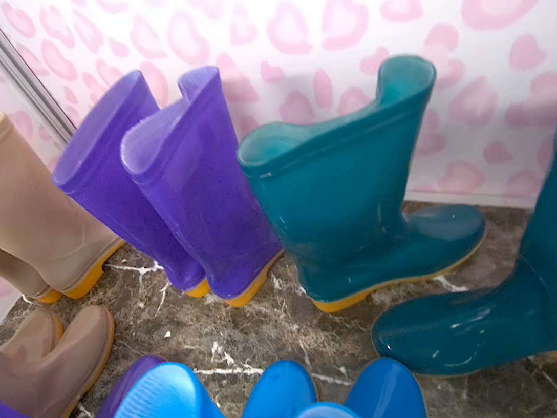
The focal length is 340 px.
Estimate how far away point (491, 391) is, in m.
0.36
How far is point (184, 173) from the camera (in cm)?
33.9
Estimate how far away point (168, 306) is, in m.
0.56
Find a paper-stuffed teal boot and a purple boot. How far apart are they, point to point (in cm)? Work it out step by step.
Paper-stuffed teal boot: at (326, 173), depth ≈ 27.5 cm
Purple boot: at (179, 148), depth ≈ 32.7 cm
Gap across the image ≈ 13.4 cm
Depth gap = 32.7 - 27.5 = 5.2 cm
Straight-line distance = √(gap across the image² + depth gap²) = √(13.4² + 5.2²) = 14.4 cm
